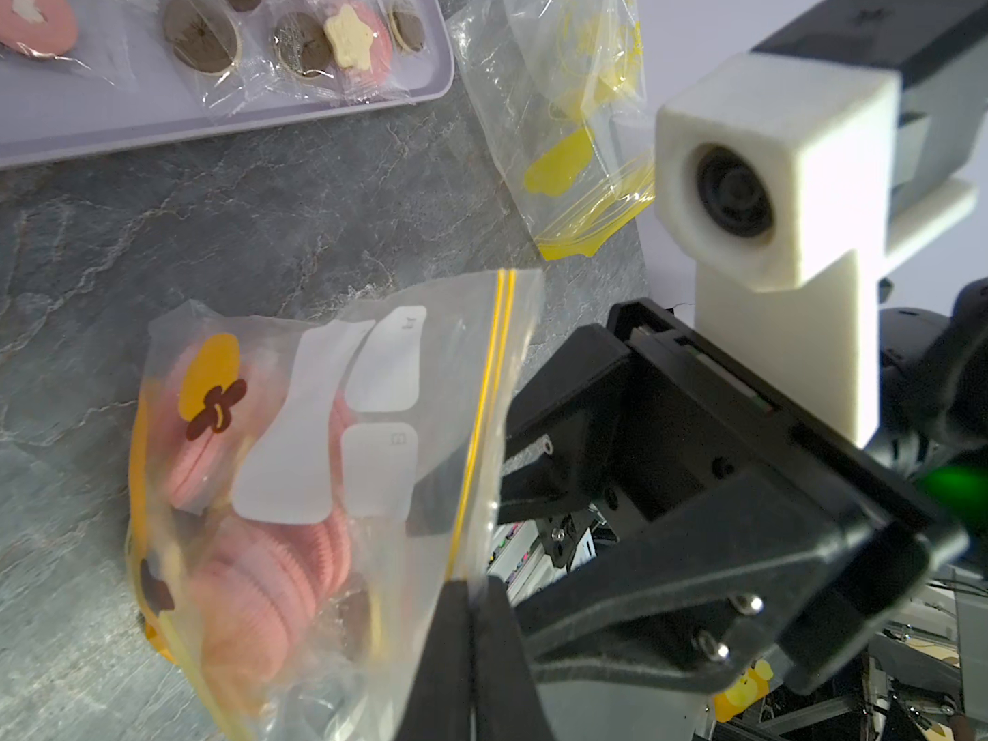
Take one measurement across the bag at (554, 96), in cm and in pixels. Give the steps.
Real span ≈ 13.9 cm
Endpoints: (474, 108), (643, 84)
Span in pixels = √((643 - 474)² + (108 - 84)²) = 171 px
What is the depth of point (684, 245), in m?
0.092
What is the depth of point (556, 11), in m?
0.318
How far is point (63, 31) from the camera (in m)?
0.181
